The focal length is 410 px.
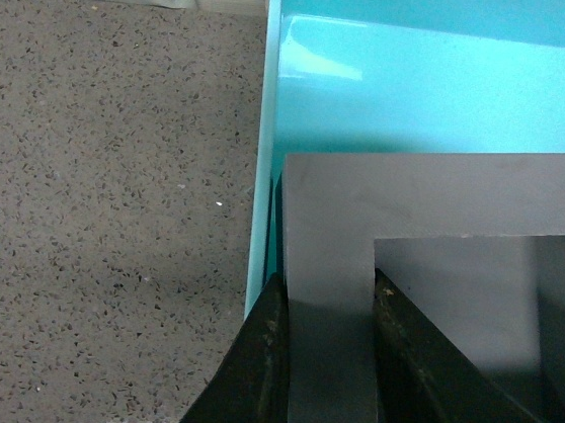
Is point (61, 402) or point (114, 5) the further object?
point (114, 5)

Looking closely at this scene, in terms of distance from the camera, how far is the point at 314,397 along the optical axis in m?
0.087

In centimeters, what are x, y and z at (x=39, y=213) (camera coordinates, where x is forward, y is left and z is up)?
(20.3, 12.2, -0.1)

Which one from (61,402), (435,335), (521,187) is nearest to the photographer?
(435,335)

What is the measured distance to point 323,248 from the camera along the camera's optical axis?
9.0cm

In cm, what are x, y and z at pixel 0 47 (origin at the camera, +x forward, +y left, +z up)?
(22.2, 15.6, 9.1)

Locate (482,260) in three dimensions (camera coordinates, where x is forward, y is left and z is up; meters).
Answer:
(0.107, -0.053, -0.013)

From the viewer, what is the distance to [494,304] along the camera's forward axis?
107 millimetres

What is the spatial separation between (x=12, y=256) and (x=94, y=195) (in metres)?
0.048

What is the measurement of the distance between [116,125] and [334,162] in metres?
0.166

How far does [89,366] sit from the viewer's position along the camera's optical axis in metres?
0.189

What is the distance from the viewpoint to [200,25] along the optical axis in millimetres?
239

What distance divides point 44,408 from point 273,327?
16.5 centimetres

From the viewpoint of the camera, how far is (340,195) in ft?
0.300

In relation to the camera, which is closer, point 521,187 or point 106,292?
point 521,187

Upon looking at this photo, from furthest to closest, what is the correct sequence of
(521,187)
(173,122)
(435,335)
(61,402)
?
1. (173,122)
2. (61,402)
3. (521,187)
4. (435,335)

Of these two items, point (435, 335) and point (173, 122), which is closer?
point (435, 335)

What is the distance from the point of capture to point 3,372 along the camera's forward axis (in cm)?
18.5

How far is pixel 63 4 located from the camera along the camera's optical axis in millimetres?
232

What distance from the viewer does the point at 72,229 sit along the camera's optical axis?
203 millimetres

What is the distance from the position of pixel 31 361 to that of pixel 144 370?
0.169 ft

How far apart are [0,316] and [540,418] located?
21.9 cm

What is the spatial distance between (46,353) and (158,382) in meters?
0.054
